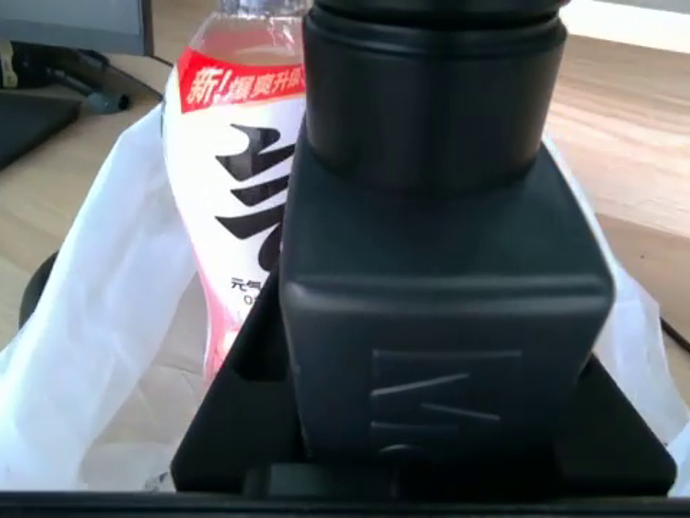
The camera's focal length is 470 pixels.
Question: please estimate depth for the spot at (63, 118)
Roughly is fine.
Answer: Around 47 centimetres

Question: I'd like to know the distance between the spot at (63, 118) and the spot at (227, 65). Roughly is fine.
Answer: Around 44 centimetres

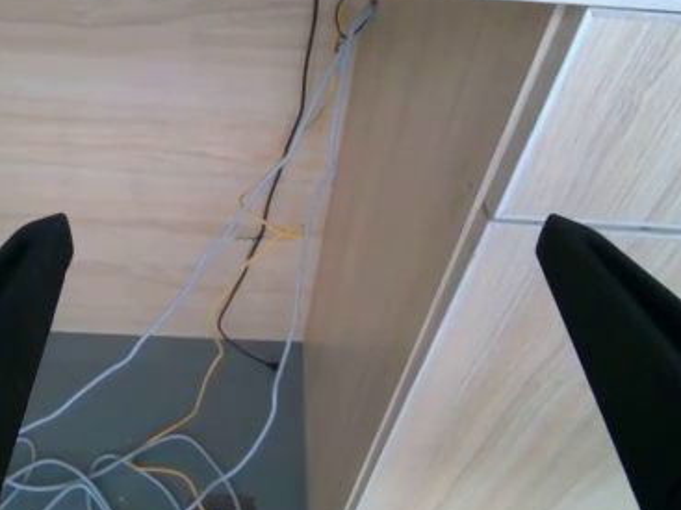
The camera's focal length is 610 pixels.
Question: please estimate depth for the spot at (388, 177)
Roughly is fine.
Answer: Around 61 centimetres

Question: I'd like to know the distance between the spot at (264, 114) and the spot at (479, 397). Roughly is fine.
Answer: Around 52 centimetres

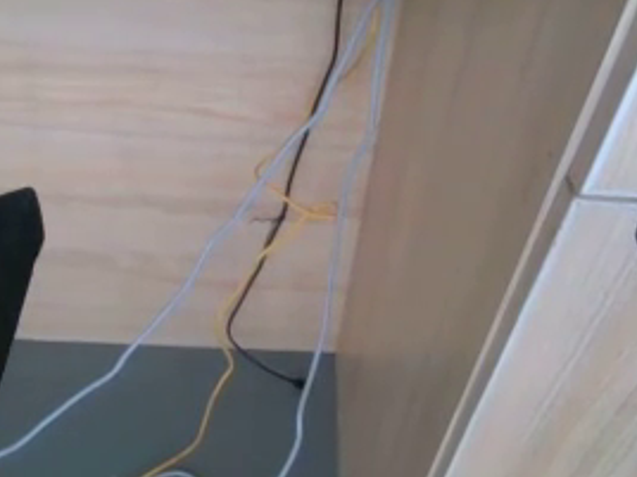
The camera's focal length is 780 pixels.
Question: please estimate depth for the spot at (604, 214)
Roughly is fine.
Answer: Around 36 centimetres

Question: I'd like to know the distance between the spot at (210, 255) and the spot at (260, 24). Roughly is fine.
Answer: Around 35 centimetres

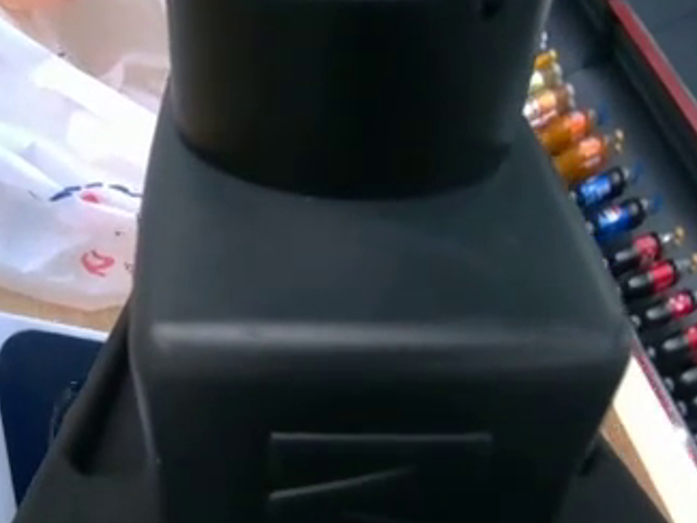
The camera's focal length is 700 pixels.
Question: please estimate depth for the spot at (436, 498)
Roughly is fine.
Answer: Around 6 centimetres

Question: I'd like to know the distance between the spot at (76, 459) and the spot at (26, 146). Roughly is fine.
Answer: Around 13 centimetres

